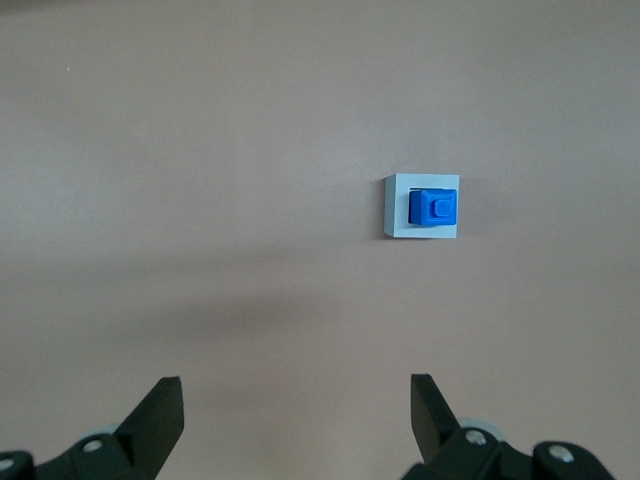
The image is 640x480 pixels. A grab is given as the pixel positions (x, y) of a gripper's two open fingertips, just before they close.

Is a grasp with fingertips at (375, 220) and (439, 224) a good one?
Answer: No

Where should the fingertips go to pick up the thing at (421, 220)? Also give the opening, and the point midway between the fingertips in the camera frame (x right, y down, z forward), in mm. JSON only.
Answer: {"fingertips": [[441, 173], [441, 240]], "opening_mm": 89, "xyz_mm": [156, -45, 514]}

